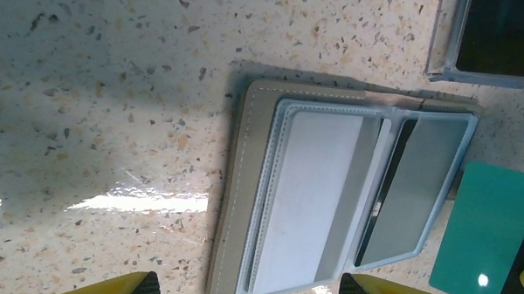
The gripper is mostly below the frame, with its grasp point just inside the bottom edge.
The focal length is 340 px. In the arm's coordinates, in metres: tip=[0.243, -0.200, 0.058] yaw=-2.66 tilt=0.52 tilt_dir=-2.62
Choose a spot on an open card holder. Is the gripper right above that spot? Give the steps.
Open card holder: pixel (231, 209)
Going straight down, the gripper lands at: (186, 205)
Offset right in the picture: about 0.016 m
Offset up in the picture: about -0.003 m
Picture right, in the arm's axes = (cos(yaw), sin(yaw)) = (cos(-2.66), sin(-2.66)) = (-0.886, -0.463)
Picture up, in the arm's axes = (-sin(yaw), cos(yaw)) = (0.463, -0.886)
Move = offset right * picture right + offset up * picture up = 0.016 * (-0.886, -0.463) + (-0.003) * (0.463, -0.886) = (-0.016, -0.005) m
New position = tip + move = (0.243, -0.200) + (-0.016, -0.005) = (0.227, -0.205) m
Length of the move = sqrt((-0.016)^2 + (-0.005)^2) = 0.017 m
Lined up (within 0.02 m)? 0.017 < 0.02, so yes
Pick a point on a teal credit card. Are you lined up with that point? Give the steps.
Teal credit card: pixel (480, 235)
Going straight down, the gripper lands at: (186, 205)
Offset right in the picture: about 0.155 m
Offset up in the picture: about -0.048 m
Picture right, in the arm's axes = (cos(yaw), sin(yaw)) = (cos(-2.66), sin(-2.66)) = (-0.886, -0.463)
Picture up, in the arm's axes = (-sin(yaw), cos(yaw)) = (0.463, -0.886)
Move = offset right * picture right + offset up * picture up = 0.155 * (-0.886, -0.463) + (-0.048) * (0.463, -0.886) = (-0.160, -0.029) m
New position = tip + move = (0.243, -0.200) + (-0.160, -0.029) = (0.083, -0.229) m
Length of the move = sqrt((-0.160)^2 + (-0.029)^2) = 0.163 m
Lined up (within 0.02 m)? 0.163 >= 0.02, so no
